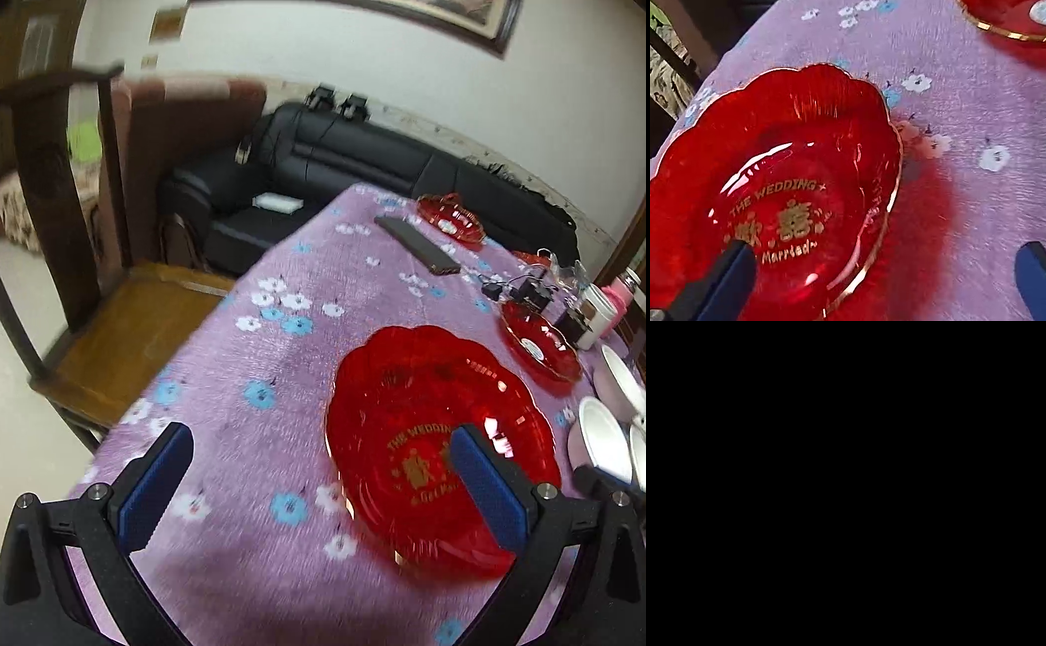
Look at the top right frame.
What distance is the spot at (974, 39) from the camera at?
1. 0.262 meters
2. 0.134 meters
1
How far into the scene is the spot at (722, 33), counting from the camera?
1. 1.285 meters
2. 0.752 meters
3. 0.258 meters
4. 0.440 meters
1
What depth does the camera see the spot at (709, 13) at?
1. 1.206 meters
2. 0.670 meters
3. 0.372 meters
1
Out of the spot at (1027, 0) and the spot at (868, 112), which one is the farther away?
1. the spot at (1027, 0)
2. the spot at (868, 112)
1
How far away does the spot at (713, 206) sit from the point where this was shot?
1. 0.120 meters
2. 0.056 meters
3. 0.258 meters
3
I need to know: is the spot at (732, 110) over 0.4 meters from the camera?
1. No
2. Yes
1
